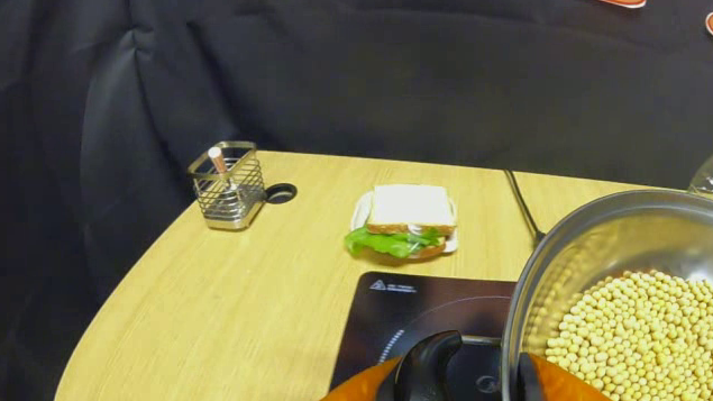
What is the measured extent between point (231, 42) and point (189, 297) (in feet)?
1.839

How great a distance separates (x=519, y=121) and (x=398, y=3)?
328 millimetres

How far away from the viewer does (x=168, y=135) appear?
0.762 meters

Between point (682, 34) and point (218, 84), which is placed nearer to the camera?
point (682, 34)

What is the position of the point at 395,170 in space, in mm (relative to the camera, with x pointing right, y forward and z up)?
(65, 601, 58)

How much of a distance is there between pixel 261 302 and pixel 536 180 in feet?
1.551

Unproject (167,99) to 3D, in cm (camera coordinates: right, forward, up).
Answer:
(-46.2, 73.5, 25.7)

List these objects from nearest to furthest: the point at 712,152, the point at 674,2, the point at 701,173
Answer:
the point at 701,173, the point at 674,2, the point at 712,152

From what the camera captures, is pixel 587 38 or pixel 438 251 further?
pixel 587 38

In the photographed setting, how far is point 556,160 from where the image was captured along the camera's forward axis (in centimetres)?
61.5

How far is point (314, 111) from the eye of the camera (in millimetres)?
697

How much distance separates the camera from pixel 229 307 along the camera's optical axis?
0.364 m

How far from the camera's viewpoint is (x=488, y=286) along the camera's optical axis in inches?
12.52

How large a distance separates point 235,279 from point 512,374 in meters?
0.362

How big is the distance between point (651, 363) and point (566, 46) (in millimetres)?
570

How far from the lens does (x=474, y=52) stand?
1.760 ft

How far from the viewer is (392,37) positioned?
1.847ft

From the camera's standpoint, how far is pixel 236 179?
0.466 m

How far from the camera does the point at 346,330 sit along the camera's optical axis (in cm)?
29.3

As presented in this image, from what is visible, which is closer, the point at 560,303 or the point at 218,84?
the point at 560,303

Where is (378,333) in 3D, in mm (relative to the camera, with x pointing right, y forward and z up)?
(14, 287, -127)

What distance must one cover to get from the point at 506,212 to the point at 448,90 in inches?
10.93

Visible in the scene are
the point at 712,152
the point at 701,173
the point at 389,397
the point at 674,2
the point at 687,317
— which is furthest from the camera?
the point at 712,152
